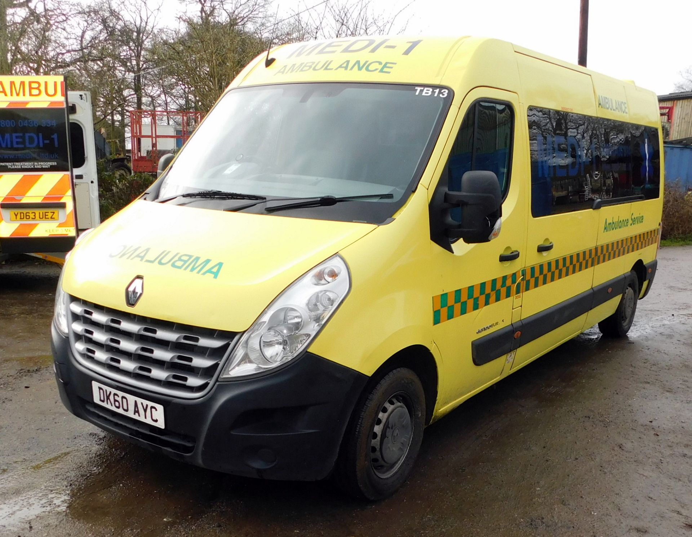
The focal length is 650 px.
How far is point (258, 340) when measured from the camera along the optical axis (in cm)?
262

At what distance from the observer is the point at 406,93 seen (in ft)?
11.6

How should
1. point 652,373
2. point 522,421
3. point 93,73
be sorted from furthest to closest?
1. point 93,73
2. point 652,373
3. point 522,421

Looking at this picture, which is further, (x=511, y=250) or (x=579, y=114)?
(x=579, y=114)

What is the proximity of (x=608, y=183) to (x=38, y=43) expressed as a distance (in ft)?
56.2

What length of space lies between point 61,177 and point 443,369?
5.87 metres

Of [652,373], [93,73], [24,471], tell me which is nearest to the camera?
[24,471]

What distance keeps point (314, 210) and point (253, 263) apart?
1.64 ft

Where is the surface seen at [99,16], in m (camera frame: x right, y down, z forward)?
(-7.93, -8.09, 20.83)

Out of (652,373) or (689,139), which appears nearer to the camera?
(652,373)

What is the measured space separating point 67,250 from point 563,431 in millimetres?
5776

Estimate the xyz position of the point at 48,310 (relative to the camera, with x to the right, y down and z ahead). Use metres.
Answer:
(-3.16, 0.45, 6.88)

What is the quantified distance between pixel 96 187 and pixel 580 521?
22.4 ft

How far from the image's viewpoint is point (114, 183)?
10227mm

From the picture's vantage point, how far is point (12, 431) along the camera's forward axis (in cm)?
387

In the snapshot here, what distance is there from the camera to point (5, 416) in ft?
13.4

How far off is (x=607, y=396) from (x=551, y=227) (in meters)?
1.54

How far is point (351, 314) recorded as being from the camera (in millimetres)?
2756

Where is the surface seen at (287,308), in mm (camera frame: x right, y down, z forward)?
(-239, 163, 2664)

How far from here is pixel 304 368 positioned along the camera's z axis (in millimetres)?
2639

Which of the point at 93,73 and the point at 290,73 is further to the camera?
the point at 93,73

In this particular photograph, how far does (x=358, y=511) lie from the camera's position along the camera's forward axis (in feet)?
10.3

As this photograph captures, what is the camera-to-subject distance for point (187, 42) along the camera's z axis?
1334cm
